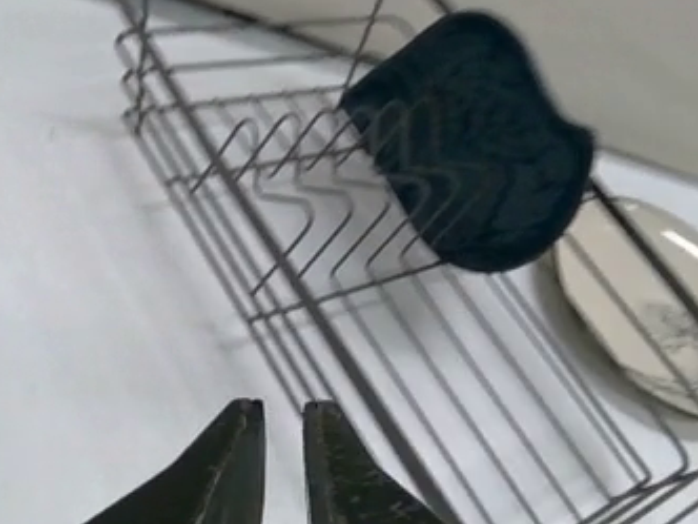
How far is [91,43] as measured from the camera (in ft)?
1.938

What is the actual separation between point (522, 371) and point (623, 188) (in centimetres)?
29.0

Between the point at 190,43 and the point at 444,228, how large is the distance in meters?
0.247

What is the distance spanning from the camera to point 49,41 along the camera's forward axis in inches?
22.58

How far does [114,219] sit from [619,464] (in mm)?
362

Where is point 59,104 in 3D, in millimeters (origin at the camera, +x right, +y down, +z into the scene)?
(-190, -103, 540)

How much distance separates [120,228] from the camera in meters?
0.497

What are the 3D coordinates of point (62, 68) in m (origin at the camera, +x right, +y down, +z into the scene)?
(-0.196, -0.132, 0.563)

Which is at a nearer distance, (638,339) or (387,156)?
(387,156)

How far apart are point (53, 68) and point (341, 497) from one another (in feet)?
1.740

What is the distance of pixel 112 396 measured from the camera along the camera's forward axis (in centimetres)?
42.5

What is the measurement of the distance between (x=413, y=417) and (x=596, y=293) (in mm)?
225

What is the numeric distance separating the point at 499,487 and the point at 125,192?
0.962 feet

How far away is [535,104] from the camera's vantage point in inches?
19.42

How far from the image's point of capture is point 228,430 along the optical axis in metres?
0.122

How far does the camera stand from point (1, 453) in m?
0.382

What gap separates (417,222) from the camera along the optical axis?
0.575m

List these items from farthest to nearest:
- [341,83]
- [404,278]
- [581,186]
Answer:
[341,83], [404,278], [581,186]

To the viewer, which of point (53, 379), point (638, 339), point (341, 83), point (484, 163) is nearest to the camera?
point (53, 379)

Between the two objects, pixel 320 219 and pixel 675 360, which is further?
pixel 675 360

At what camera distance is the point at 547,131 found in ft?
1.605

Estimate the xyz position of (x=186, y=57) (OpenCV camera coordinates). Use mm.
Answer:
(-122, -152, 622)
